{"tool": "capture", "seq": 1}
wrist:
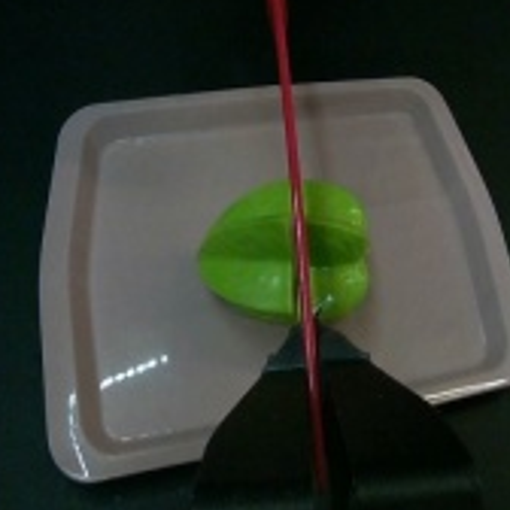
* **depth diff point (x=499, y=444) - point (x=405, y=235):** -1.5 in.
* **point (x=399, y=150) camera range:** 9.9 in.
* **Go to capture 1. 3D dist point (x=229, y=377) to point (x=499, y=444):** 4.6 in.
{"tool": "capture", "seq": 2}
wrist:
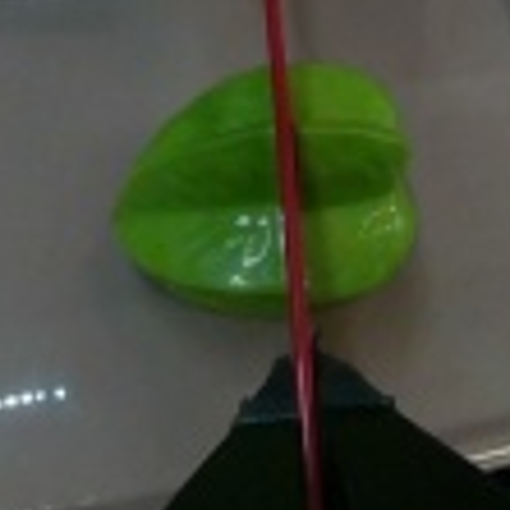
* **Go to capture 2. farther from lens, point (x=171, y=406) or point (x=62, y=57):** Point (x=62, y=57).
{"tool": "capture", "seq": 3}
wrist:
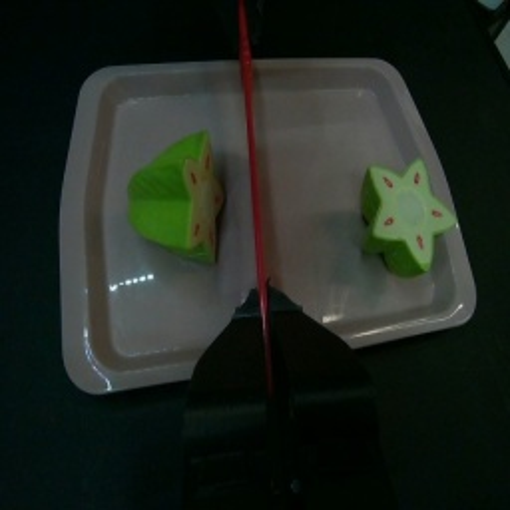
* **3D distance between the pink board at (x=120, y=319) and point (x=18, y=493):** 2.4 in.
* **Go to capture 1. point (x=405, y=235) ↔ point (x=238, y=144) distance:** 3.6 in.
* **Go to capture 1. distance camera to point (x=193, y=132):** 9.8 in.
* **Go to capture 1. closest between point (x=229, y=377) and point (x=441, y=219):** Point (x=229, y=377).
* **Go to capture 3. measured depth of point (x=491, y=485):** 5.7 in.
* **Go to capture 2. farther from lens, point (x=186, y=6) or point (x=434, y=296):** Point (x=186, y=6).
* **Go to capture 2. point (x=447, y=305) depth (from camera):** 7.4 in.
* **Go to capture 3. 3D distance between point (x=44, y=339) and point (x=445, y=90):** 10.6 in.
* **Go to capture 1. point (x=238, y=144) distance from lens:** 9.8 in.
